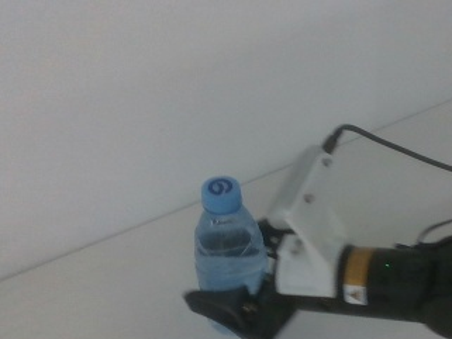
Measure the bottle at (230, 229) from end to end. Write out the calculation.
Real span ~ 9.2 cm
Edges: (230, 177), (230, 289)
Span in pixels = 289 - 177 = 112 px
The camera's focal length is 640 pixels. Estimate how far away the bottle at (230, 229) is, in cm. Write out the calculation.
Depth = focal length * real span / span in pixels = 640 * 9.2 / 112 = 52.6 cm
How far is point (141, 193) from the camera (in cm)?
67.9
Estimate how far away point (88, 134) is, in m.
0.599
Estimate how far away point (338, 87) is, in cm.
72.9
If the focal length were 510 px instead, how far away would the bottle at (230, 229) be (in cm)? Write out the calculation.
Depth = focal length * real span / span in pixels = 510 * 9.2 / 112 = 41.9 cm
